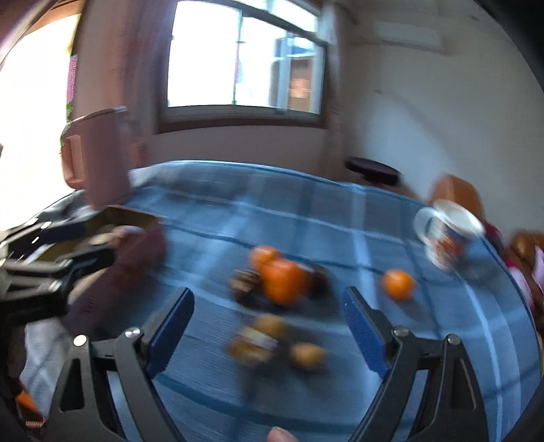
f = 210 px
- How much greater is the camera distance to the spot at (401, 169) than to the spot at (217, 94)?
Options: 1.28 m | 3.95 m | 0.73 m | 2.25 m
- 0.73 m
- How far is the spot at (271, 237) from the spot at (118, 379)?
Options: 0.59 m | 0.13 m | 0.28 m
- 0.28 m
- Estimate the true distance between the spot at (377, 104) and the spot at (217, 94).
Options: 2.90 m | 1.83 m
- 1.83 m
- So how far away from us is the spot at (230, 95) in this picture?
Options: 1.30 m | 2.82 m
- 1.30 m
- Give me the range from the camera to the spot at (118, 379).
Options: 0.11 m | 0.05 m | 0.16 m | 0.08 m
- 0.11 m
- Let me know the depth of the spot at (215, 360).
Options: 0.15 m | 0.11 m | 0.32 m | 0.22 m
- 0.15 m
- please estimate depth for the spot at (377, 104)
Options: 3.82 m | 2.64 m | 1.83 m
- 1.83 m
- camera to the spot at (271, 237) distance pls
Options: 0.22 m | 0.16 m | 0.32 m | 0.45 m
- 0.32 m
